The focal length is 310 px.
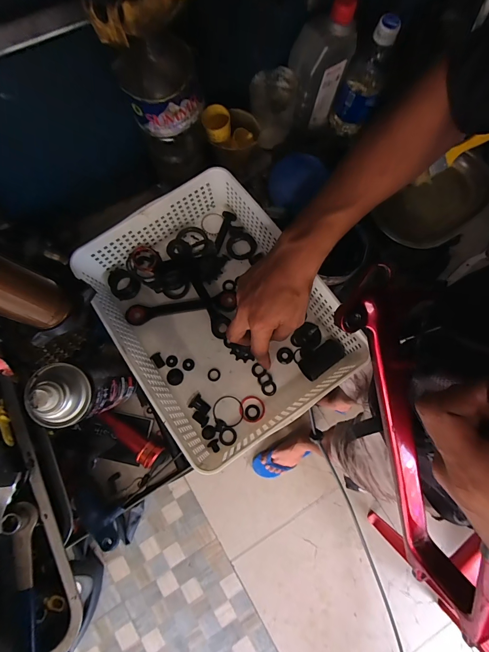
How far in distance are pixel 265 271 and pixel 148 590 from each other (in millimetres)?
1357

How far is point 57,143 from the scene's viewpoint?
376mm

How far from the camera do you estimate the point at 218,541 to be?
1.187 metres

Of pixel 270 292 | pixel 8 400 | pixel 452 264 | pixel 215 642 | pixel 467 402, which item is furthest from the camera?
pixel 215 642

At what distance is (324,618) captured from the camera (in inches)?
44.11

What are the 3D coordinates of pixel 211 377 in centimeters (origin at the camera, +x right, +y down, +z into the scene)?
(-4.7, 7.2, 43.4)

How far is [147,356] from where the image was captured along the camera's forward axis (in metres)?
0.437

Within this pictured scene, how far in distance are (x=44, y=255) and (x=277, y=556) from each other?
1281mm

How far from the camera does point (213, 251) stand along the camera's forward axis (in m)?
0.470

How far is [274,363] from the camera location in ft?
1.438

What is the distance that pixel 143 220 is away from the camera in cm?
42.3

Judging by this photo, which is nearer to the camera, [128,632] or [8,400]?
[8,400]

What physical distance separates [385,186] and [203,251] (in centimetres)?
25.7

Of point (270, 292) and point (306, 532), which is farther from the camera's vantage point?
point (306, 532)

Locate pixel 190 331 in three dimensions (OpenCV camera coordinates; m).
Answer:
(-0.079, 0.008, 0.449)

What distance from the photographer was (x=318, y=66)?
0.430 metres

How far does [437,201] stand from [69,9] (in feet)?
1.806

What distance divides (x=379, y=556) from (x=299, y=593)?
1.131ft

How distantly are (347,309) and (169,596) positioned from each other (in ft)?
4.484

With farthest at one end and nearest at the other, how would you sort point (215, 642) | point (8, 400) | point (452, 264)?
point (215, 642), point (452, 264), point (8, 400)

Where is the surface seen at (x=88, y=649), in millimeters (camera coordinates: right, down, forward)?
(-551, 1141, 1091)

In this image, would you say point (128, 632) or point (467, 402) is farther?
point (128, 632)

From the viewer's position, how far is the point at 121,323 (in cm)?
44.0
